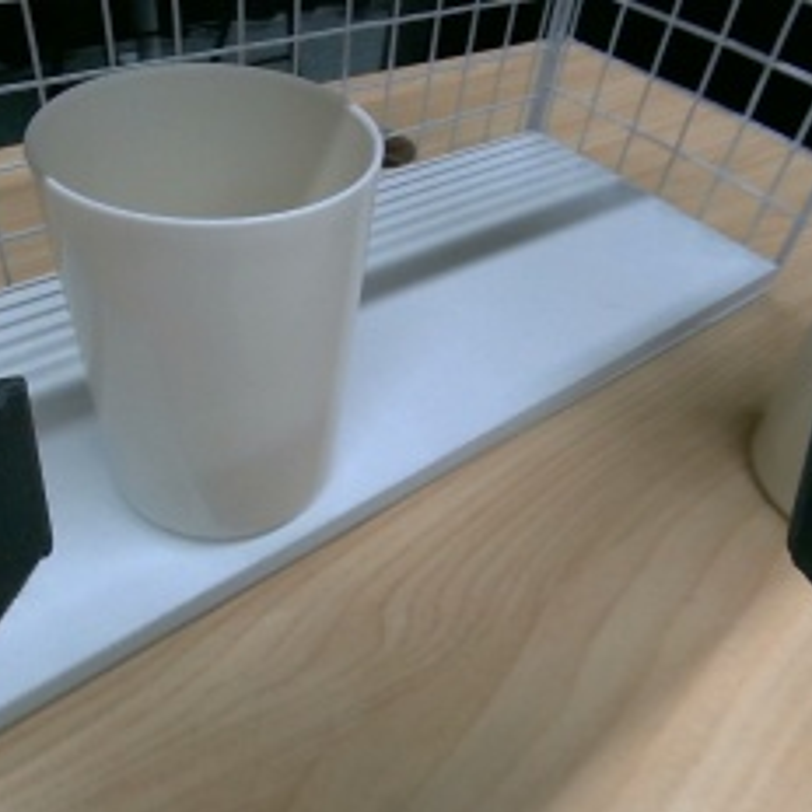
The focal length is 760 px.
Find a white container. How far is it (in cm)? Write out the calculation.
Pixel: (201, 162)
Edges: (145, 517), (216, 64)
Size in the image = √((216 - 145)² + (517 - 64)²) = 459 px
Actual size ≈ 11.5 cm
Distance = focal length · actual size / size in the image = 760 · 11.5 / 459 = 19.0 cm
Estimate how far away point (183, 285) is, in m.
0.143
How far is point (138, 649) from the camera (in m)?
0.196
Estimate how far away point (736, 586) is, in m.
0.235
